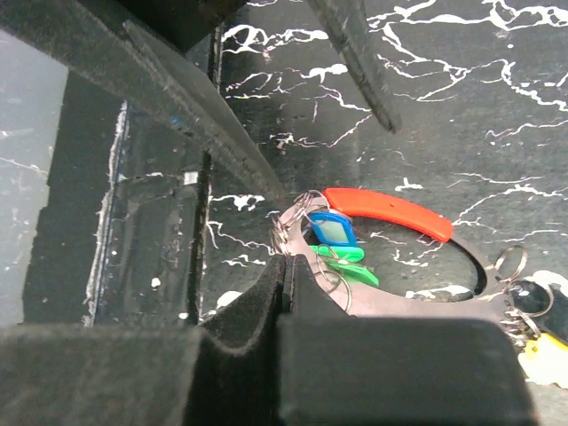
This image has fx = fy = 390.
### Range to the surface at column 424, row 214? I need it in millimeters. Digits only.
216

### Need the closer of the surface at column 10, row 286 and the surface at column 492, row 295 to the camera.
surface at column 492, row 295

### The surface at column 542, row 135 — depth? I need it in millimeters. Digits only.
231

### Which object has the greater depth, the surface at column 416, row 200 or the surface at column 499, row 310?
surface at column 416, row 200

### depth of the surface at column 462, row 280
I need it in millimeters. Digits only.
215

